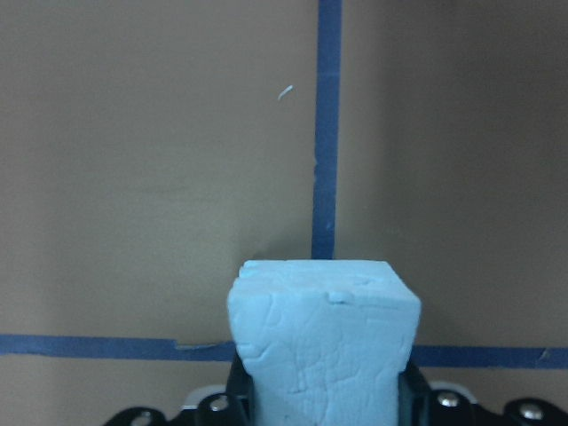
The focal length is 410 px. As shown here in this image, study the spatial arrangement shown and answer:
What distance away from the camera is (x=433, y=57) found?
0.172 m

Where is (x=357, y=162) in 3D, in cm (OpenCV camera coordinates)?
(3.0, -2.2, 17.6)

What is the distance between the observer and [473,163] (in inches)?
6.92

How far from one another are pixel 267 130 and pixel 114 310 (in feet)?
0.340

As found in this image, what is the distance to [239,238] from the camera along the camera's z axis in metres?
0.179

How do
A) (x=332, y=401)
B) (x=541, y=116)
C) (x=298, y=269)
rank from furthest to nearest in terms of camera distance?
(x=541, y=116) > (x=298, y=269) > (x=332, y=401)

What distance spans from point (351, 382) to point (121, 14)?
0.548ft

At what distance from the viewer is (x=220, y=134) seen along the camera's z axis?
17.5cm

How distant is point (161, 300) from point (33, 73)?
0.111 metres

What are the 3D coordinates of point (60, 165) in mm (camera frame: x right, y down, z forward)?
(-97, -21, 176)

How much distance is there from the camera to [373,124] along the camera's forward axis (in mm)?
174

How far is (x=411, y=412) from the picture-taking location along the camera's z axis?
111 mm

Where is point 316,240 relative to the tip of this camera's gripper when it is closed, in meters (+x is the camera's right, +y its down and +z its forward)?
(0.001, -0.046, 0.019)

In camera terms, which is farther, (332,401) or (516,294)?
(516,294)

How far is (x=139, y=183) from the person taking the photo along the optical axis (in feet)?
0.580

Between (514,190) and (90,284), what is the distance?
18.9cm

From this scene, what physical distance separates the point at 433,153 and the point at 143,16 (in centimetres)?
13.4

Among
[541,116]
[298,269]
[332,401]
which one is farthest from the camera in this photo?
[541,116]

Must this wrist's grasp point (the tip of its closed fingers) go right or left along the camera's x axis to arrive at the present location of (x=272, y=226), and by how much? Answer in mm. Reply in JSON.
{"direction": "left", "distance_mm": 19}

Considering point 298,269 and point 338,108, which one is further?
point 338,108

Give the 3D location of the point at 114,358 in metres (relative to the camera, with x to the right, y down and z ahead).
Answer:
(-0.077, 0.065, 0.184)

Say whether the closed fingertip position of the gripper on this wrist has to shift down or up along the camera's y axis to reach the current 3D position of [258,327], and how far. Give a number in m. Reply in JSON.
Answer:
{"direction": "up", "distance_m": 0.023}

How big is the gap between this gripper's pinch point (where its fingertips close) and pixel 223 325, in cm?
4.7

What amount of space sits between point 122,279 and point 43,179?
5.4 cm

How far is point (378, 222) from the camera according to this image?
178 mm

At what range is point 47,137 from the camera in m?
0.175

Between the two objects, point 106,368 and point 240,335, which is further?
point 106,368
